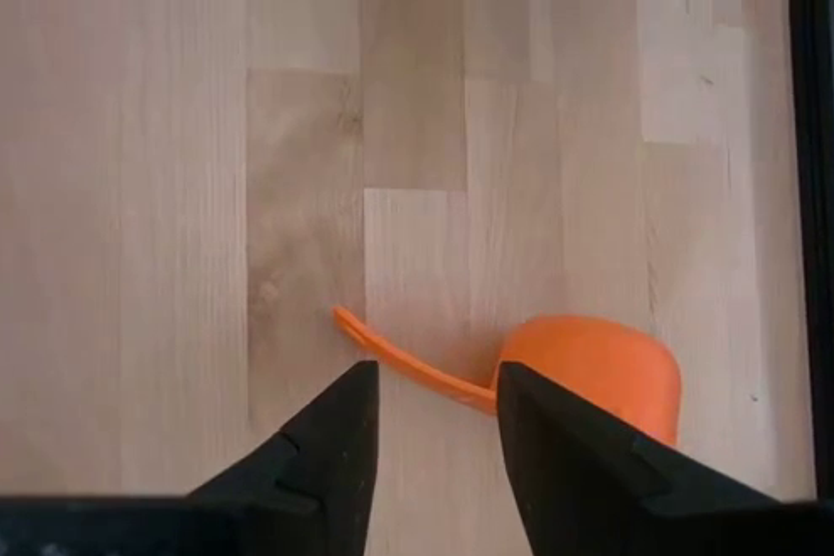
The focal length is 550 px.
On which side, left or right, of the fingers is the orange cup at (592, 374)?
The orange cup at (592, 374)? right.
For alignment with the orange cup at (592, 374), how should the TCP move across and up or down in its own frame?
Move the gripper 2.3in to the right and 1.2in down.
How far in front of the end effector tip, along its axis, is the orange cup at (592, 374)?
I'd say 2.7in.
